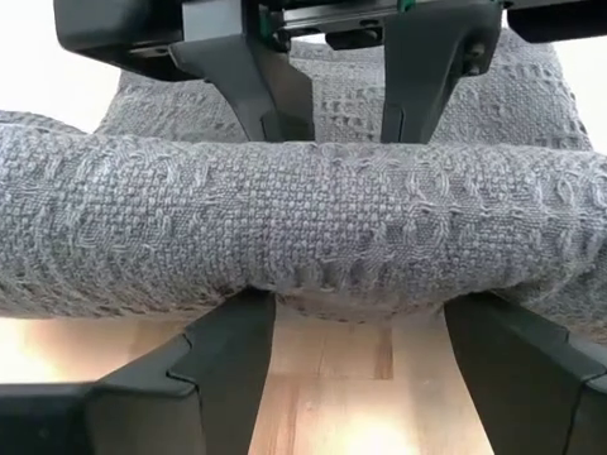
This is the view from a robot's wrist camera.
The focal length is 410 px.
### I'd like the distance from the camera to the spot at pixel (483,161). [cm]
9 cm

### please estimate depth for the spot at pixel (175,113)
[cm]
18 cm

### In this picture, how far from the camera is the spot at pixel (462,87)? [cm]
18 cm

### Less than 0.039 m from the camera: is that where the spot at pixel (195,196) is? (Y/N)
N

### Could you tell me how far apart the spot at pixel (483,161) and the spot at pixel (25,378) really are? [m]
0.15 m

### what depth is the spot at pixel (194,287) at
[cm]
9 cm

